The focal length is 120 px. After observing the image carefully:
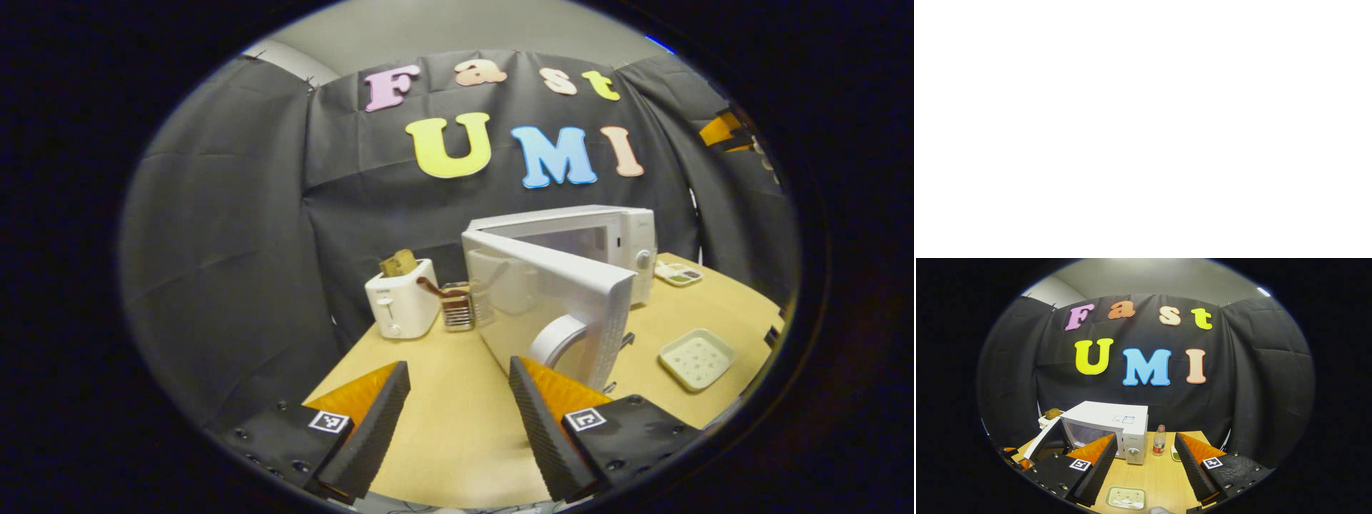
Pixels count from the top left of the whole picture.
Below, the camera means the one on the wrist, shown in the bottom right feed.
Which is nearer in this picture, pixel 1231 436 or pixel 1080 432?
pixel 1080 432

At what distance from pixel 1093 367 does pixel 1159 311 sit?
0.744m

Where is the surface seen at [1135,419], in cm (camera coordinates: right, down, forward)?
(-3.8, 15.3, 47.5)

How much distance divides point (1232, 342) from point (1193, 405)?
714 millimetres

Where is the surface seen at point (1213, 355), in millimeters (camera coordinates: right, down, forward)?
(555, -304, 759)

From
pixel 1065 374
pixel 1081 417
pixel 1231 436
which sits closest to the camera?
pixel 1081 417

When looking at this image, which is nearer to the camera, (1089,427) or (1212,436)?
(1089,427)

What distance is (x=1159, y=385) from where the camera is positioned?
0.812 metres

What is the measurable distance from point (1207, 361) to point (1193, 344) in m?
0.187

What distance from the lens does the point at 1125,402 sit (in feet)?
2.737

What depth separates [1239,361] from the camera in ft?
2.105

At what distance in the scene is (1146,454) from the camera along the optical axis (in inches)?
20.71

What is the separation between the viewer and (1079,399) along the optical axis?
83.0cm

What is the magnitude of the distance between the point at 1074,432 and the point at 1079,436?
36 millimetres

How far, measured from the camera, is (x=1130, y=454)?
0.402m

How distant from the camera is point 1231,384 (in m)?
0.761

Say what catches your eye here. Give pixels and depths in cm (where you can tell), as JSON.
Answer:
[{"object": "small bottle", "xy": [1159, 440], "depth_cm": 47.1}, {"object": "microwave oven", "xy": [1115, 419], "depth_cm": 46.4}, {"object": "door", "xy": [1043, 441]}, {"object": "pale square plate", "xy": [1125, 497]}]

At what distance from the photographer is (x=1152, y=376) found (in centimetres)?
80.8
